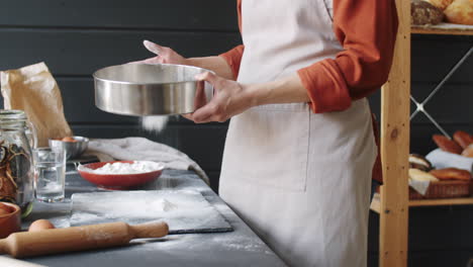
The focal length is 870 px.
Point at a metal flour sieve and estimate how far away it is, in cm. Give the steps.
Position in the image: (151, 89)
Edge pixels: (95, 89), (212, 90)
Apparent span = √((212 − 95)² + (90 − 89)²) = 117 px
Actual span ≈ 22.7 cm
Distance = focal length × actual span ÷ apparent span = 870 × 22.7 ÷ 117 = 168.8 cm
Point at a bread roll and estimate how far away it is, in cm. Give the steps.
Position in the image: (421, 176)
Edge pixels: (409, 172), (438, 180)
Apparent span = √((438 − 409)² + (180 − 172)²) = 30 px
Actual span ≈ 9.5 cm
Distance = focal length × actual span ÷ apparent span = 870 × 9.5 ÷ 30 = 275.5 cm
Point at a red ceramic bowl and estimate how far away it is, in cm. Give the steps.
Position in the image: (117, 177)
Edge pixels: (79, 173), (159, 176)
Apparent span = √((159 − 79)² + (176 − 173)²) = 80 px
Actual span ≈ 19.0 cm
Distance = focal length × actual span ÷ apparent span = 870 × 19.0 ÷ 80 = 206.6 cm
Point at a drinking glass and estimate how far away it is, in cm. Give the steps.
Position in the image: (50, 174)
Edge pixels: (49, 148), (50, 201)
Apparent span = √((50 − 49)² + (201 − 148)²) = 53 px
Actual span ≈ 11.9 cm
Distance = focal length × actual span ÷ apparent span = 870 × 11.9 ÷ 53 = 195.3 cm
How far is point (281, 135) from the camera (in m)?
1.89
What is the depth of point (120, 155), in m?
2.52
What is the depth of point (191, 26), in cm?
288.9
